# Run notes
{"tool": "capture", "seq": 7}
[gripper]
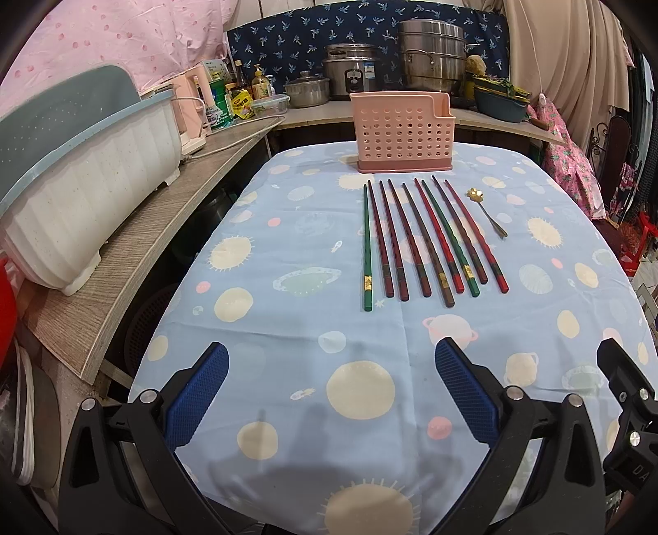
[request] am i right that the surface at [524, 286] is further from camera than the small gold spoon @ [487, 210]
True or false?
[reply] false
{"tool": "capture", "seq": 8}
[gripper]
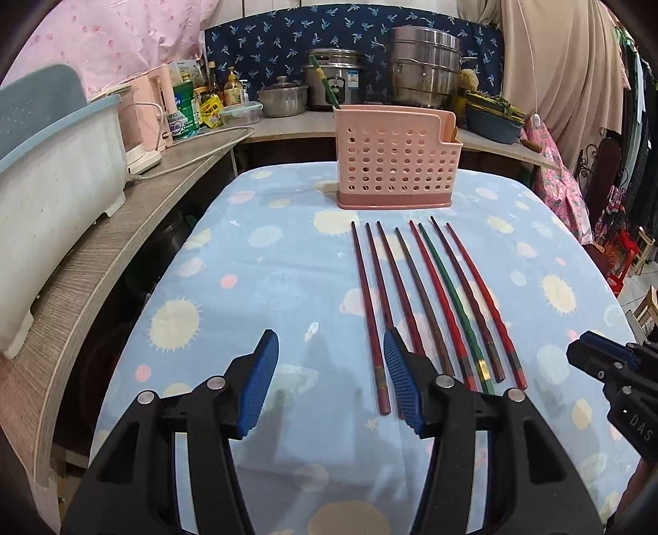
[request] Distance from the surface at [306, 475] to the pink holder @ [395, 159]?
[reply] It comes to 35.4 cm.
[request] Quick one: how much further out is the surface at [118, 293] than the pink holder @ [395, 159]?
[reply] Depth difference is 14.1 cm.
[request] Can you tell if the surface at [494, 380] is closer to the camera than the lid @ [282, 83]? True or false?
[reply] true
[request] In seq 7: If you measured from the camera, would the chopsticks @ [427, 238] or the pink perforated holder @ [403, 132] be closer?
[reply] The chopsticks are closer.
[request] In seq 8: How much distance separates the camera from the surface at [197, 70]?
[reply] Looks like 78.7 cm.
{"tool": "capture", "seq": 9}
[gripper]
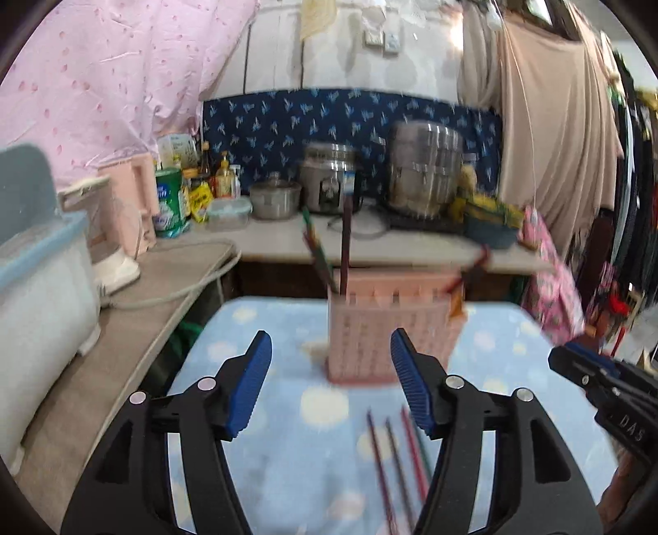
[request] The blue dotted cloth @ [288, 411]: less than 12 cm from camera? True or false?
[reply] false
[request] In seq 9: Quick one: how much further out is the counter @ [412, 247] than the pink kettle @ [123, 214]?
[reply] by 28.9 cm
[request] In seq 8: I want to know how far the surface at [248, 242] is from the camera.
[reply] The camera is 31.2 cm from the surface at [248, 242].
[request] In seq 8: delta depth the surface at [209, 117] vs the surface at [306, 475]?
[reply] Roughly 64.3 cm.
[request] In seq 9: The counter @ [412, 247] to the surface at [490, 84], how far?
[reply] They're about 100.2 cm apart.
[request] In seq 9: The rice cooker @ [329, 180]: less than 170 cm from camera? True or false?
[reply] true
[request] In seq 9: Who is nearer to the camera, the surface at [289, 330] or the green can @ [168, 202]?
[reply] That's the surface at [289, 330].
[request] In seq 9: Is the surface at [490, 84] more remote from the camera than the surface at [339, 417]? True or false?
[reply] true
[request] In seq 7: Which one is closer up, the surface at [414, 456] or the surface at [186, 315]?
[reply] The nearer one is the surface at [414, 456].
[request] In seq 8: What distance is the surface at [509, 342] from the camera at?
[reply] Its depth is about 18.7 cm.
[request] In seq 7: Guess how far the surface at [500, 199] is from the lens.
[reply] It's roughly 33.5 cm from the lens.
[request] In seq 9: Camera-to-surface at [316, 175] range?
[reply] It's roughly 82.5 cm from the lens.
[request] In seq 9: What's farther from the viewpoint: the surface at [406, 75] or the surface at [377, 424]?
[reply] The surface at [406, 75] is the more distant one.
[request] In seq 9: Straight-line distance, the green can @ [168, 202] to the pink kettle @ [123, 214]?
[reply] Roughly 22.6 cm in a straight line.
